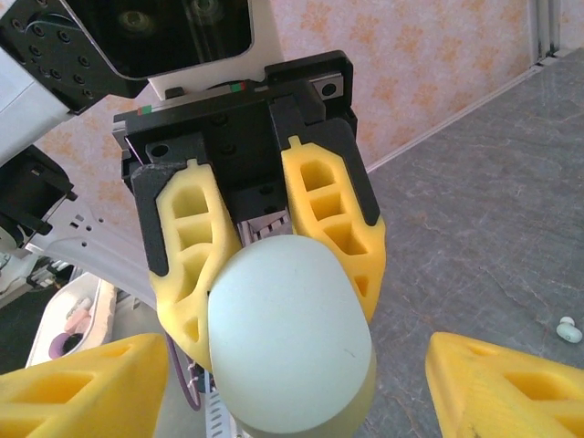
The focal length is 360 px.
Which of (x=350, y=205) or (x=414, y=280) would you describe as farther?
(x=414, y=280)

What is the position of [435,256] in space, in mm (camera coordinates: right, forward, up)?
(201, 511, -59)

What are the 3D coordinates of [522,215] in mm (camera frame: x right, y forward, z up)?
(313, 488, 0)

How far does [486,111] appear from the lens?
0.666 meters

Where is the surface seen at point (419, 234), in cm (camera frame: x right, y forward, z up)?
(19.1, 55.1, -2.9)

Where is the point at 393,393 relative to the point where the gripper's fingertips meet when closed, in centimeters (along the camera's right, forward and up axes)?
(11.4, 32.1, -17.3)

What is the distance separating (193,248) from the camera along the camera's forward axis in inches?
4.37

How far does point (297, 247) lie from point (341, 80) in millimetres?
77

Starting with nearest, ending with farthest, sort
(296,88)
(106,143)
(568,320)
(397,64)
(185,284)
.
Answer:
(185,284) < (296,88) < (568,320) < (106,143) < (397,64)

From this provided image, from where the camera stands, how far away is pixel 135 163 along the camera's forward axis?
0.148m

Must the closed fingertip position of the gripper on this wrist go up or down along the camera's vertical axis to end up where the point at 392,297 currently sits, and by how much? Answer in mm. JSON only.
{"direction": "down", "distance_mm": 79}

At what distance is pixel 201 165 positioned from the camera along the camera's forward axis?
11.9cm

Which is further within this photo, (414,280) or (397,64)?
(397,64)

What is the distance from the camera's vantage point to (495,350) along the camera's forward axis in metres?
0.079

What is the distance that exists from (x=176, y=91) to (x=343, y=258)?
0.297 feet

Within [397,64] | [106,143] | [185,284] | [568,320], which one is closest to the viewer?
[185,284]

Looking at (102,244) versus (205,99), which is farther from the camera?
(102,244)

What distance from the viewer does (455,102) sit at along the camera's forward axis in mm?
771

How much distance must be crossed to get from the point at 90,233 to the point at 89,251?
0.067 ft

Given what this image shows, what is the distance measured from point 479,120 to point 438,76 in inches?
5.48

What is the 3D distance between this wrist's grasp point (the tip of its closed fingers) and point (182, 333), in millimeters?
34

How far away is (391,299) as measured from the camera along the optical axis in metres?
0.500

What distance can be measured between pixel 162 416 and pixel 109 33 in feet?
2.005

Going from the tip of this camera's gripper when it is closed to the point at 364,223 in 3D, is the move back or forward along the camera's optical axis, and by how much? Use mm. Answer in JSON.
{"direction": "forward", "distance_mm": 22}

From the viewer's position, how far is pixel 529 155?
21.68 inches

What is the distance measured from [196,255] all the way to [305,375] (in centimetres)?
5.1

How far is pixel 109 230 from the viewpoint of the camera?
407 mm
